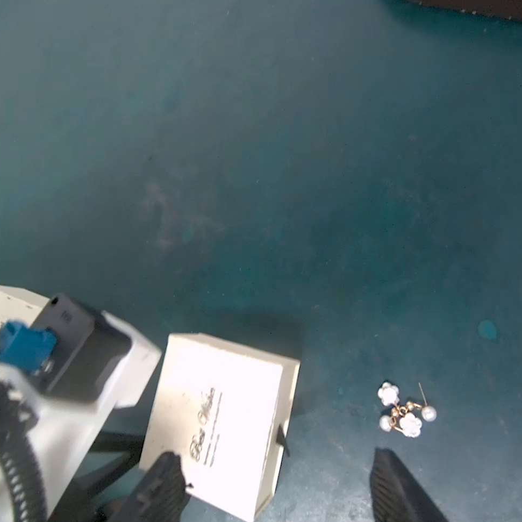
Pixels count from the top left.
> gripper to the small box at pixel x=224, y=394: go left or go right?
left
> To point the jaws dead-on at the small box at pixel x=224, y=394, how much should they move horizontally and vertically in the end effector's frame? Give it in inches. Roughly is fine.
1 inch to the left / 2 inches down
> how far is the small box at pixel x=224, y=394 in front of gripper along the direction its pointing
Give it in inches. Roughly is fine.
3 inches
